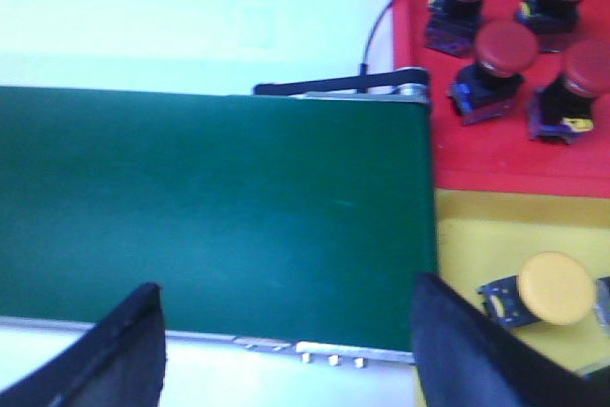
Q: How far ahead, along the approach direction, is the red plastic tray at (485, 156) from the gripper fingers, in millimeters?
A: 257
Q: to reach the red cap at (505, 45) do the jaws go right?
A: yes
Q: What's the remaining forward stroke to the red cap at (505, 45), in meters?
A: 0.230
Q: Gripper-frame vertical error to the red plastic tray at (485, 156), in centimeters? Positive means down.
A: +4.2
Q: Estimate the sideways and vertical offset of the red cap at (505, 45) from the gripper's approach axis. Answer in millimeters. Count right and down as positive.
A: (+136, -40)
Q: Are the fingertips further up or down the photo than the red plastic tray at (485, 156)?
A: down
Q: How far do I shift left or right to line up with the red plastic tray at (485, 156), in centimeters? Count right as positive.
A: +14.5
